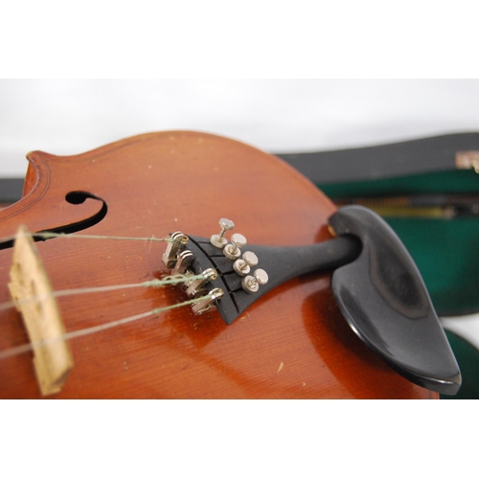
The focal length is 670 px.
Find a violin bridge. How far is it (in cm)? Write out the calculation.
Location: (39, 315)
Edges: (18, 229), (57, 392)
Span in pixels = √((57 − 18)² + (392 − 229)²) = 168 px
Real span ≈ 4.6 cm
Depth = focal length × real span ÷ span in pixels = 670 × 4.6 ÷ 168 = 18.3 cm
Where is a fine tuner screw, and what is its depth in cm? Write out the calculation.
Location: (220, 236)
Edges: (216, 246), (228, 219)
Span in pixels = √((228 − 216)² + (246 − 219)²) = 30 px
Real span ≈ 1.0 cm
Depth = focal length × real span ÷ span in pixels = 670 × 1.0 ÷ 30 = 22.3 cm
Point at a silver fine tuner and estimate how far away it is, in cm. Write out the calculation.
Location: (173, 249)
Edges: (167, 267), (180, 231)
Span in pixels = √((180 − 167)² + (267 − 231)²) = 38 px
Real span ≈ 1.3 cm
Depth = focal length × real span ÷ span in pixels = 670 × 1.3 ÷ 38 = 22.9 cm
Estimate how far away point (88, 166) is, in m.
0.253
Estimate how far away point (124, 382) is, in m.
0.208
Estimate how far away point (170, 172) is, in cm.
26.7
